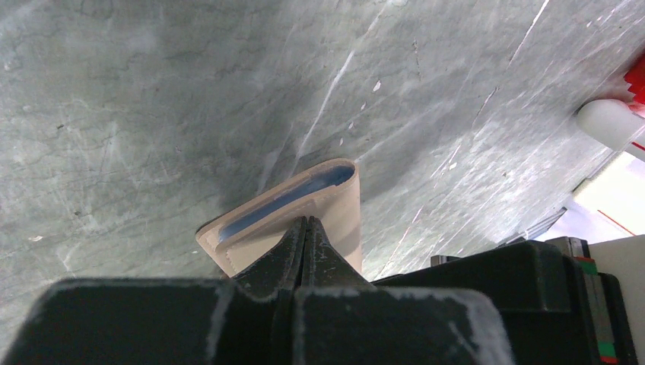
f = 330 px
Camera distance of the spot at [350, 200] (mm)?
Close to 156 millimeters.
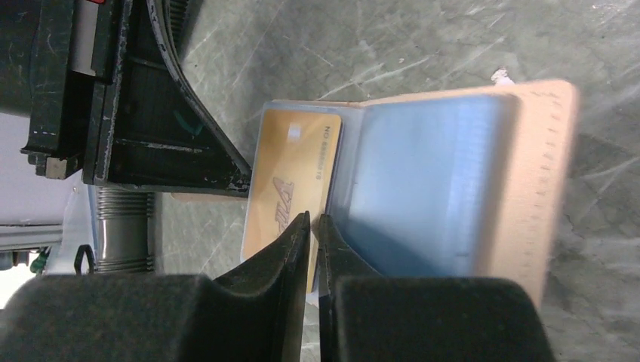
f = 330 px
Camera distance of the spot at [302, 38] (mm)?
Close to 189 millimeters.
